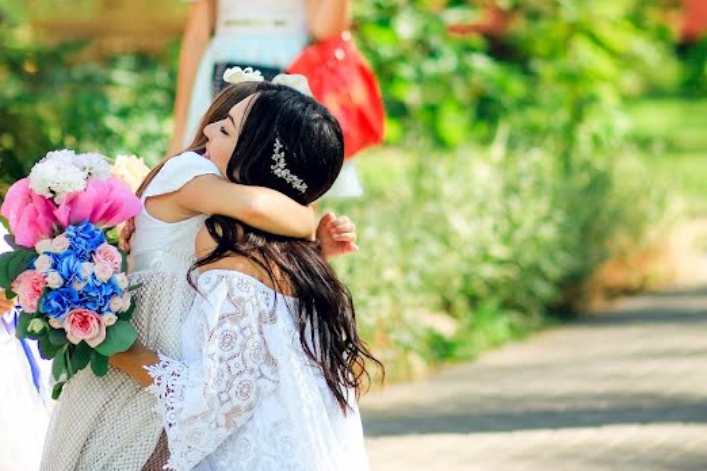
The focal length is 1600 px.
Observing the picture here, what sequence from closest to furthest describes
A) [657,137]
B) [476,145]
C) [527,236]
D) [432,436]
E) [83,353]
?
[83,353]
[432,436]
[527,236]
[476,145]
[657,137]

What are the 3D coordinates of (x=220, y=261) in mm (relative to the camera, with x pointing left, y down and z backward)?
(290, 58, -3471)

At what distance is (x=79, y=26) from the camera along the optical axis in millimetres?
27820

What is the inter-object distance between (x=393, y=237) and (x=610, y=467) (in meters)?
2.21

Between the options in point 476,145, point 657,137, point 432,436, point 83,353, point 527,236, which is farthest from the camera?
point 657,137

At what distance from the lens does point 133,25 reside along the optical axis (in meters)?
27.6

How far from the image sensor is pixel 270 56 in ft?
19.2

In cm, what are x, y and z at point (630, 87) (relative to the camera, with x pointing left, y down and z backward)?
(-231, -124, -1341)

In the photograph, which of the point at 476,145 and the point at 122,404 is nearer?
the point at 122,404

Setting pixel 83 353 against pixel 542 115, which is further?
pixel 542 115

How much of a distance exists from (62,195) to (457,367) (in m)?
4.26

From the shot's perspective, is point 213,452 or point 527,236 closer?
point 213,452

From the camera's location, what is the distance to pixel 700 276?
9.70m

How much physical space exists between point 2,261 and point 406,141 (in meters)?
5.73

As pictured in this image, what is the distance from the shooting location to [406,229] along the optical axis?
7847 mm

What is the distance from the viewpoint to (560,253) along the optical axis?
864cm

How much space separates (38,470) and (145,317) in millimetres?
468

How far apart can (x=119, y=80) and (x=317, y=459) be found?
512 cm

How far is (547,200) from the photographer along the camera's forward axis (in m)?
8.75

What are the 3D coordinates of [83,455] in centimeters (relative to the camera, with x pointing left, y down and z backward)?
(59, 48, -350)

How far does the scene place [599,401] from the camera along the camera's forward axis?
22.0 feet

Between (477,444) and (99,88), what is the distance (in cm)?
303

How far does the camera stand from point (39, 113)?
7.27m
